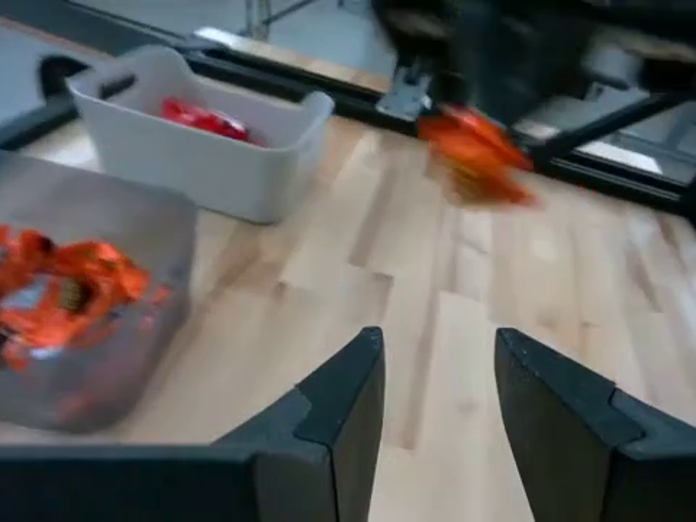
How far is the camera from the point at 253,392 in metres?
0.31

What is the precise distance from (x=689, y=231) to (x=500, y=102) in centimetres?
48.0

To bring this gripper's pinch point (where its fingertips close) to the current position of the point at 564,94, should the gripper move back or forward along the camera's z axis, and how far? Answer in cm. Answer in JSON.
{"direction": "forward", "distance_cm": 12.7}

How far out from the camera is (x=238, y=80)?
64.1cm

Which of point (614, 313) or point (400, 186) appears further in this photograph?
point (400, 186)

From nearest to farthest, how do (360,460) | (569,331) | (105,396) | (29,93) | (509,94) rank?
1. (360,460)
2. (509,94)
3. (105,396)
4. (569,331)
5. (29,93)

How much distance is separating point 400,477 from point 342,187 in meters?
0.31

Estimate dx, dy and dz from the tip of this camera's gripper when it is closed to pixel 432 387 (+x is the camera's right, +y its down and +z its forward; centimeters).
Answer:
(3.9, 7.0, 22.2)

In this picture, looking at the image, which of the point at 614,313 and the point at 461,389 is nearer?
the point at 461,389

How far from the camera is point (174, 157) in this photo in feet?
1.33

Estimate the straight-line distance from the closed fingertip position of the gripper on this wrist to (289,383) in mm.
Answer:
227

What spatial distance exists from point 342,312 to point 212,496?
1.101 feet

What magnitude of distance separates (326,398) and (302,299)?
0.31 meters

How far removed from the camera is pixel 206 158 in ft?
1.30

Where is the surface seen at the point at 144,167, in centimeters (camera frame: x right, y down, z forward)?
(-17.5, -8.1, 42.6)

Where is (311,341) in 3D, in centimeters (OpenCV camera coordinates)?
(-2.6, 5.9, 34.6)

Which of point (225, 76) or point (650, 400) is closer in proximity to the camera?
point (650, 400)

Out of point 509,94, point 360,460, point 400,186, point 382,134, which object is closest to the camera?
point 360,460

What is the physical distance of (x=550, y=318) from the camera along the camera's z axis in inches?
15.77

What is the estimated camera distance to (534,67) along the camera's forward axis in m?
0.23

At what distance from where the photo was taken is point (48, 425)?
0.882ft

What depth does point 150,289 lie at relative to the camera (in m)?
0.26

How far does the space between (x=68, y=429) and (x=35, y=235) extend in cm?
13.1

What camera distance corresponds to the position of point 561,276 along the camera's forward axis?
44.8 centimetres

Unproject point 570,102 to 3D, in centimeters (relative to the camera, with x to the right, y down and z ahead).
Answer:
(11.8, -8.4, 23.7)

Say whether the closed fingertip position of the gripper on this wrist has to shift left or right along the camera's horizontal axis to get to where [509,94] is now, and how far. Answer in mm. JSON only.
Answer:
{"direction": "right", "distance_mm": 63}
